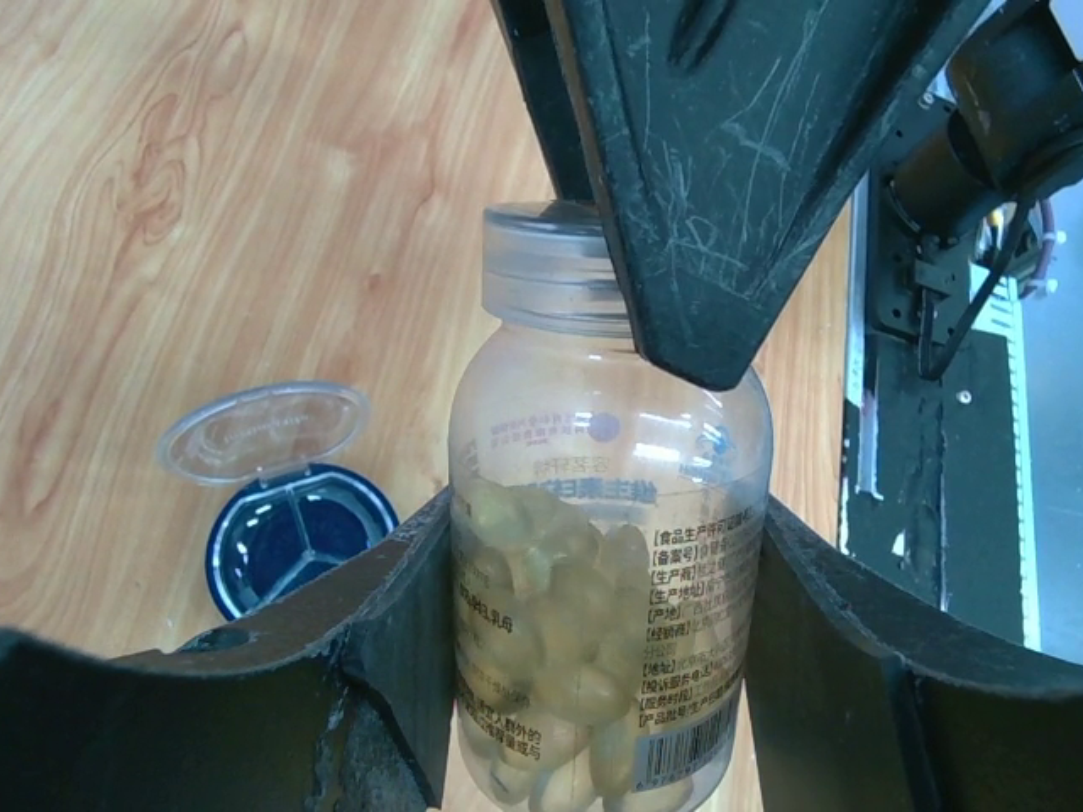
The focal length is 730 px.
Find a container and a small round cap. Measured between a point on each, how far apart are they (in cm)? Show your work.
Container: at (608, 457), depth ≈ 10.0 cm
Small round cap: at (274, 427), depth ≈ 31.9 cm
Difference in the image plane ≈ 14.7 cm
Depth difference = 31.9 - 10.0 = 21.9 cm
Total distance = √(difference in the image plane² + depth difference²) = √(14.7² + 21.9²) = 26.4 cm
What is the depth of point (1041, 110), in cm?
35.3
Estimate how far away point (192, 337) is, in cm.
32.0
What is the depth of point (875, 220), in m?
0.46
